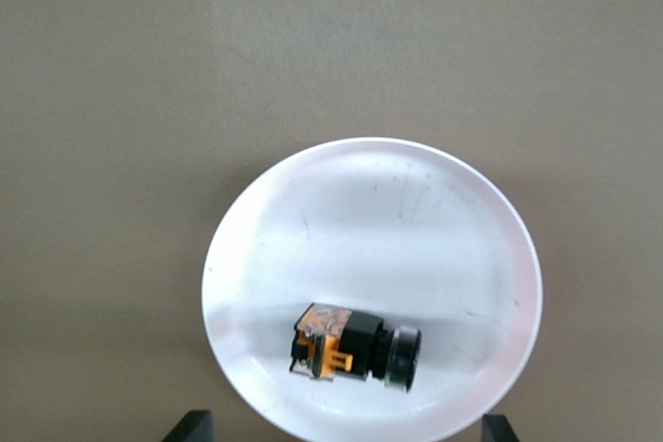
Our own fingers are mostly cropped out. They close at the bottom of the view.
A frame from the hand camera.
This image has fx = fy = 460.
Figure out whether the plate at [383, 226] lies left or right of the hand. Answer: right
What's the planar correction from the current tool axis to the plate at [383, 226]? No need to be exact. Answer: 1 cm to the right; 7 cm up
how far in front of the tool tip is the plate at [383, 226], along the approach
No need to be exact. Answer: around 10 cm
